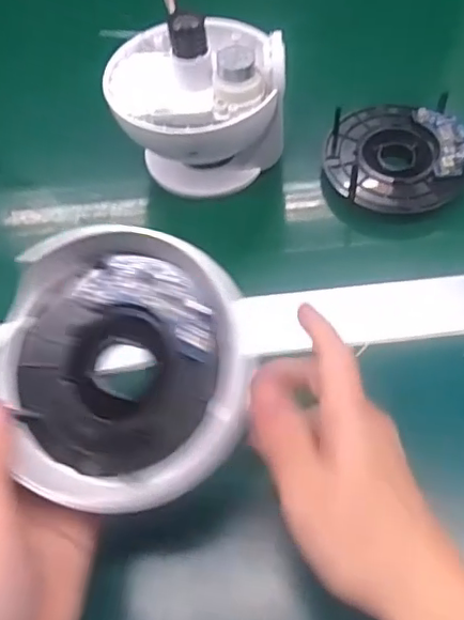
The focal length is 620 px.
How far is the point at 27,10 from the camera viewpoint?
1510 millimetres

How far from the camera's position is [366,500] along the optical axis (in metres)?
0.231

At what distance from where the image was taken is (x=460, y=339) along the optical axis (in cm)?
37.1

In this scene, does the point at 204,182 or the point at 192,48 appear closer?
the point at 192,48

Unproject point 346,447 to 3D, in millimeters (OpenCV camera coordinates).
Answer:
(44, 52, 242)

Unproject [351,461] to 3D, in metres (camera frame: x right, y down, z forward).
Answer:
(0.045, 0.057, 0.238)

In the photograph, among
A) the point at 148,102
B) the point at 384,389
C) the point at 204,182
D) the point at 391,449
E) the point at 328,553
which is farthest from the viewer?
the point at 204,182

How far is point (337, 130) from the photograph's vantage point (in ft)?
1.480

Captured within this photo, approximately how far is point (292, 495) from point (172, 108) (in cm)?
27.0

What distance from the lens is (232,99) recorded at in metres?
0.386

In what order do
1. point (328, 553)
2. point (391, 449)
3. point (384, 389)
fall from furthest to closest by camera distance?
point (384, 389)
point (391, 449)
point (328, 553)

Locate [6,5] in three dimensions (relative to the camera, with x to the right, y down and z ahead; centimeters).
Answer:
(-53.9, -72.8, 145.7)

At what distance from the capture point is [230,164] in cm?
45.2

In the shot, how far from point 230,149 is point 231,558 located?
0.817ft

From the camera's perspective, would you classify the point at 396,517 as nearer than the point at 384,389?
Yes

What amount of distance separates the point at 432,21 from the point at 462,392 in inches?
24.14

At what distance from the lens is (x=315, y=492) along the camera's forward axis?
231 mm

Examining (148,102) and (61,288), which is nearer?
(61,288)

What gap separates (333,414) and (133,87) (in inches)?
10.69

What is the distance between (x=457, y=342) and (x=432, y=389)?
33 millimetres

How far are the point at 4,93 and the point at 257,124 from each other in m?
1.561

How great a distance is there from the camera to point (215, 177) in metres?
0.450

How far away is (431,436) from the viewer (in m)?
0.350
